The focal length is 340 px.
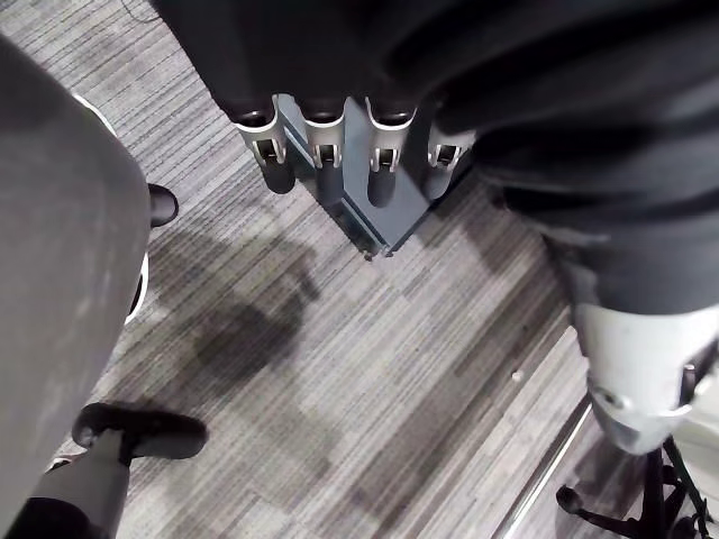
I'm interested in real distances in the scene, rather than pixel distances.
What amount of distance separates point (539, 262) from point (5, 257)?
0.874 metres

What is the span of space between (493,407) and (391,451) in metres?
0.265

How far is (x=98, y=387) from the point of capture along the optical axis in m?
0.515

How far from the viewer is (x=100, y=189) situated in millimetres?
143

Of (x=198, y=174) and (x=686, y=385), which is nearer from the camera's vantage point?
(x=686, y=385)

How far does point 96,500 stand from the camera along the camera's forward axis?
31.0 cm

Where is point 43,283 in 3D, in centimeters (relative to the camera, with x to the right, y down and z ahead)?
(-11.3, 0.1, 11.7)

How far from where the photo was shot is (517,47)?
5.2 cm

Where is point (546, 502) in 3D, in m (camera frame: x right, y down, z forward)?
(0.454, 0.574, 0.881)

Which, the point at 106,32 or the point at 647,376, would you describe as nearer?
the point at 647,376

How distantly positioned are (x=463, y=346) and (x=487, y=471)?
12.30 inches

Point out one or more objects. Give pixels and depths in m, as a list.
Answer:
- grey striped carpet [337, 372]: 0.650 m

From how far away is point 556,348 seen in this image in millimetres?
854

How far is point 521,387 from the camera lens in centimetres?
82.1

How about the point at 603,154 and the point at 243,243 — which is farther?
the point at 243,243

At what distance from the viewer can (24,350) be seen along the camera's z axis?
4.42 inches

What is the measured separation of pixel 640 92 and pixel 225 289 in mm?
594

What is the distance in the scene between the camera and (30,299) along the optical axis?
0.372 ft
